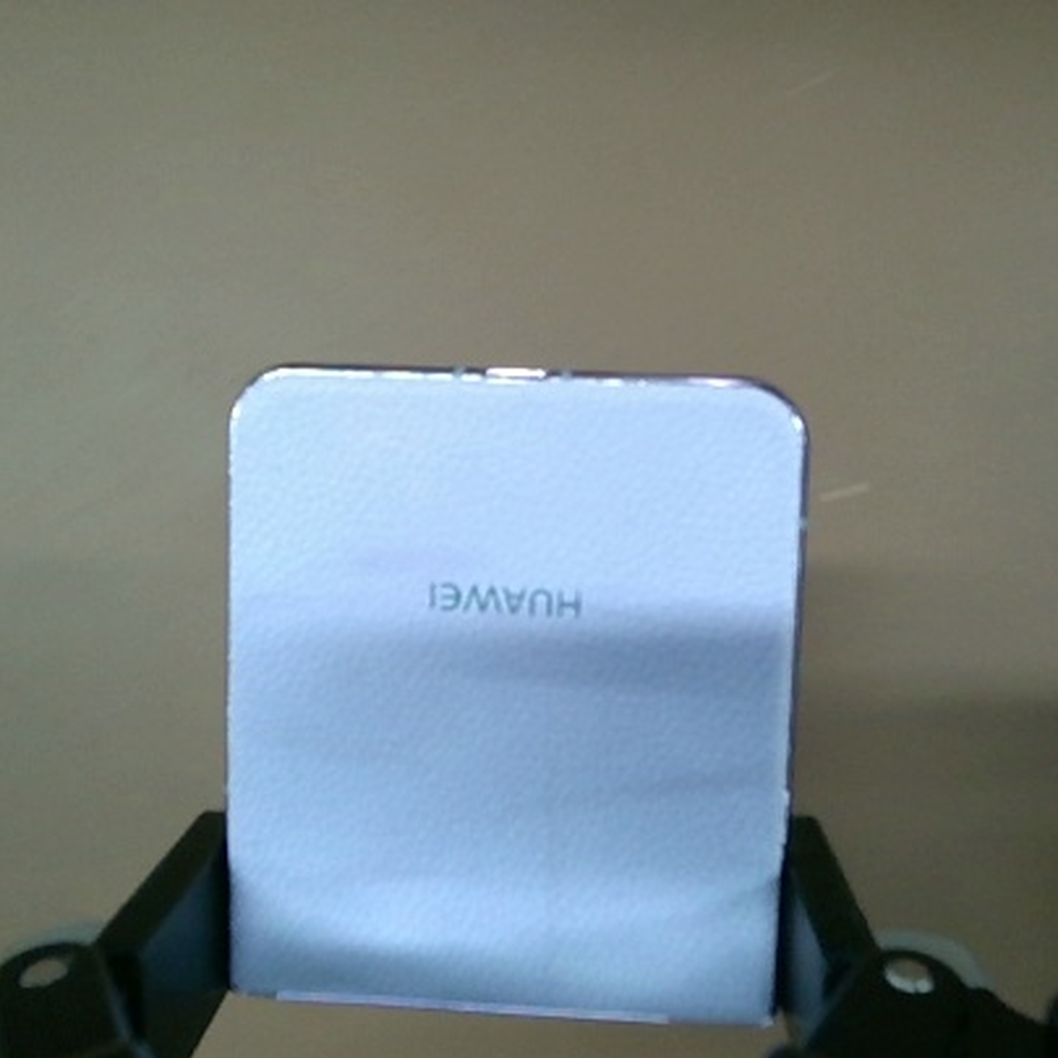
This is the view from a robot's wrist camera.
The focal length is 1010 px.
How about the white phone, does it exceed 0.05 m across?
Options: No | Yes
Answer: Yes
